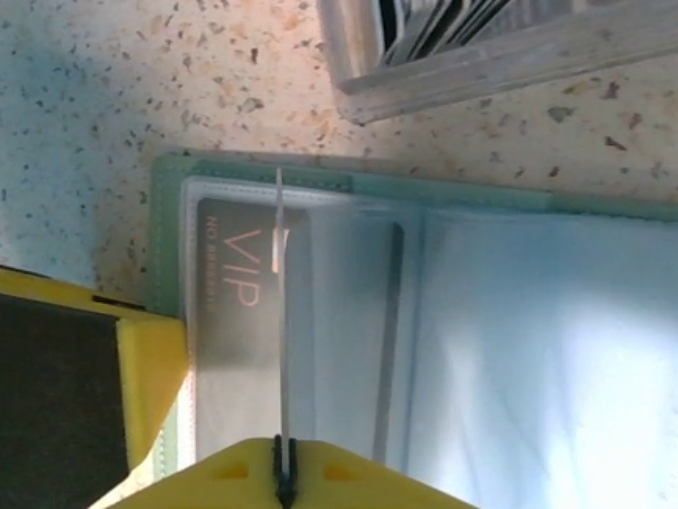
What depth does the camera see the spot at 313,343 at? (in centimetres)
15.5 centimetres

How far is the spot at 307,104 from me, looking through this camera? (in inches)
5.8 inches

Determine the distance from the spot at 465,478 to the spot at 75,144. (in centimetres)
14.1 centimetres

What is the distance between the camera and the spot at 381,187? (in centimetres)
14.5 centimetres

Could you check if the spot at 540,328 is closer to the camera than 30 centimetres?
yes

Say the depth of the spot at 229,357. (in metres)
0.170 metres

